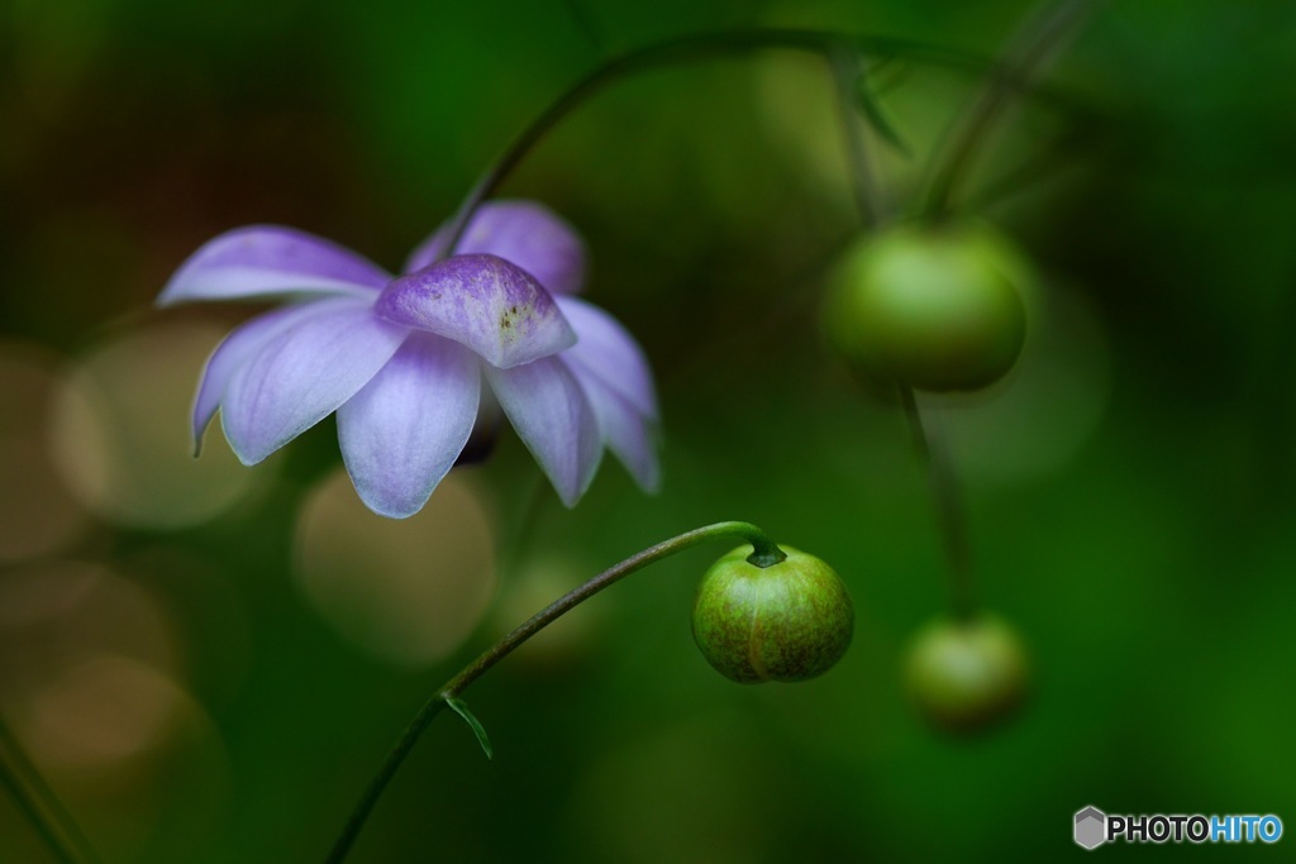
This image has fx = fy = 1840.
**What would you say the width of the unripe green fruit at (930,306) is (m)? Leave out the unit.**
0.013

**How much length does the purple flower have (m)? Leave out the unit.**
0.031

